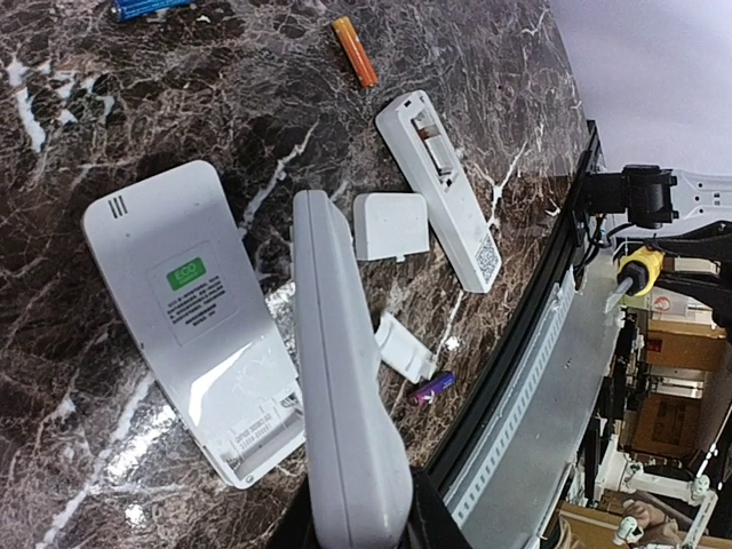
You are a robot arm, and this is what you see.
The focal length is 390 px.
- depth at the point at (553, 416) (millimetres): 483
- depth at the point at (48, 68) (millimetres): 101
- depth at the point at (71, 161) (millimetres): 114
